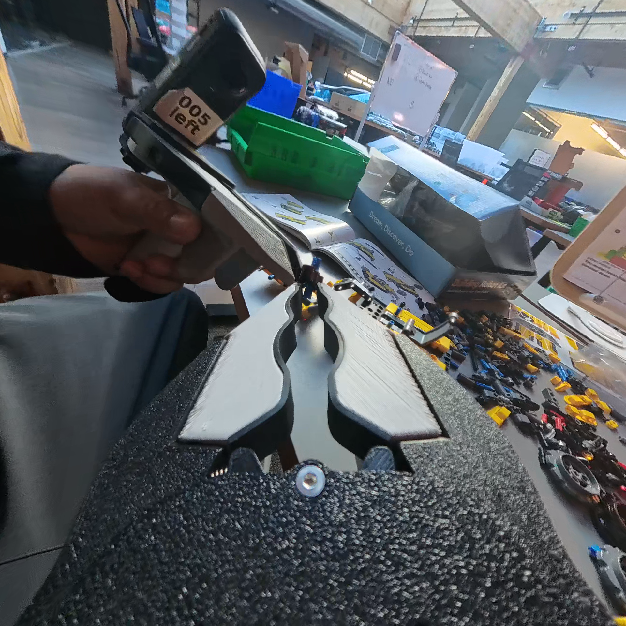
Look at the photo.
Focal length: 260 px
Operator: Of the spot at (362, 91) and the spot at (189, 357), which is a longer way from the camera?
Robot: the spot at (362, 91)
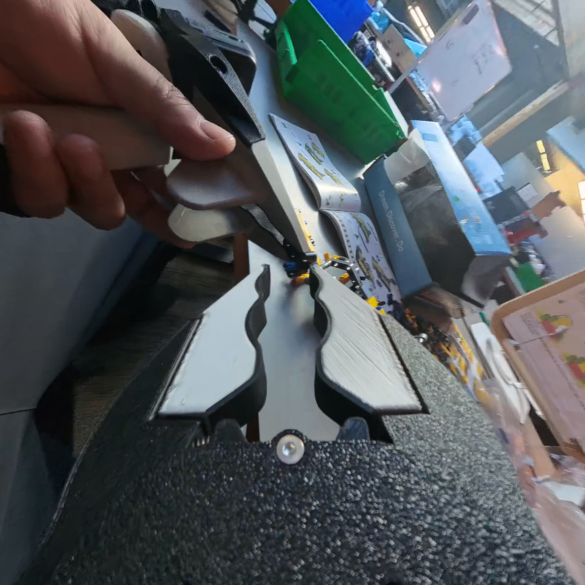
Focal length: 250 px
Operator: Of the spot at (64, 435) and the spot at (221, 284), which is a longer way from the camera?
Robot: the spot at (221, 284)
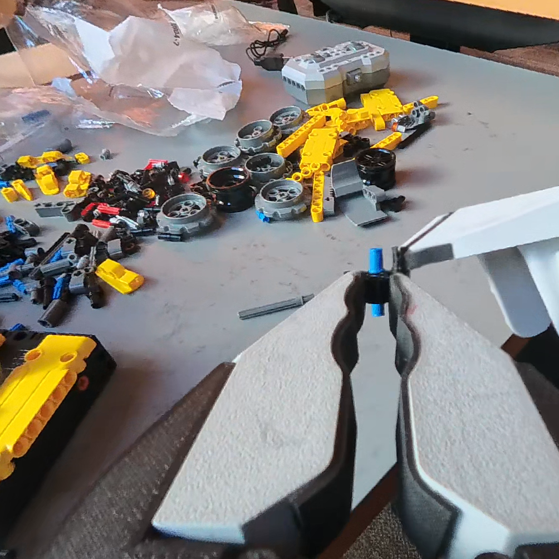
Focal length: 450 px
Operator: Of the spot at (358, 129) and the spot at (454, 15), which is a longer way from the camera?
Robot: the spot at (454, 15)
